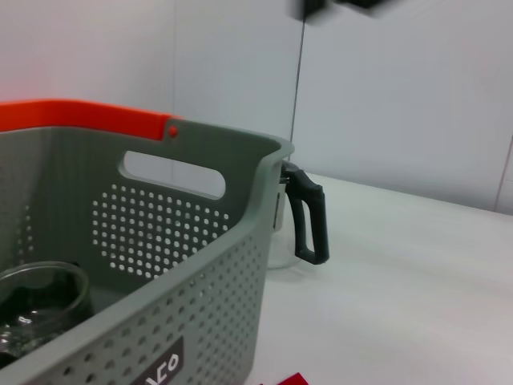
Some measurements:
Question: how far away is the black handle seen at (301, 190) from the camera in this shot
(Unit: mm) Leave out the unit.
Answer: 538

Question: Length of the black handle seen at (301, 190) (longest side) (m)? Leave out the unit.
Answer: 0.109

